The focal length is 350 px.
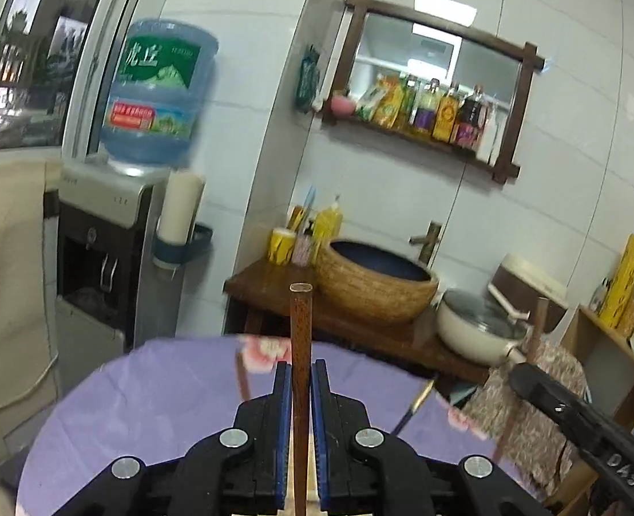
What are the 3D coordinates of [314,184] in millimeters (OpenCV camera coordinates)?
(-7, -280, 1312)

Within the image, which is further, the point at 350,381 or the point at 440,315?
the point at 440,315

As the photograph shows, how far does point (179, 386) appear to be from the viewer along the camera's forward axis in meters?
0.501

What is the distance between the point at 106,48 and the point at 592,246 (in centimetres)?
185.6

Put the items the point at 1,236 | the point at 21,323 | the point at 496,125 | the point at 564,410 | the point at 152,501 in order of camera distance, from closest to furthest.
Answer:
the point at 152,501
the point at 564,410
the point at 1,236
the point at 21,323
the point at 496,125

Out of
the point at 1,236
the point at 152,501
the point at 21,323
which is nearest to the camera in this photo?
the point at 152,501

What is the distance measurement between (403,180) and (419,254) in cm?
27.5

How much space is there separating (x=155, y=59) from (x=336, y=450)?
88.5 centimetres

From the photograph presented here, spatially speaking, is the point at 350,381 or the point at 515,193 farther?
the point at 515,193

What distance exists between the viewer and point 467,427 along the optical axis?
59.7 cm

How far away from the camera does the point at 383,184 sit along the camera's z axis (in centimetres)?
125.8

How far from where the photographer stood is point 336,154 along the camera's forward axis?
4.175ft

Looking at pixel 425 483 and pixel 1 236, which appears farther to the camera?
pixel 1 236

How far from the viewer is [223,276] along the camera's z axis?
103.7cm

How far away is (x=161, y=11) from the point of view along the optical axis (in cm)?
87.5

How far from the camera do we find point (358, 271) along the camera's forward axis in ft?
2.980

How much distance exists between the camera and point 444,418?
60.4 cm

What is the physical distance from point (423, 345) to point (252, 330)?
1.618ft

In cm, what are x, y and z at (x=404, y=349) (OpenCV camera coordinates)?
(23.1, 23.6, 88.1)

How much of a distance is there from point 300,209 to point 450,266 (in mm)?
603

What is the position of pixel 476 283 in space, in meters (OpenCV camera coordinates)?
(0.616, 0.090, 1.257)

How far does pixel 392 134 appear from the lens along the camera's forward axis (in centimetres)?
116.4

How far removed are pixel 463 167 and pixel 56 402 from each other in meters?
1.700
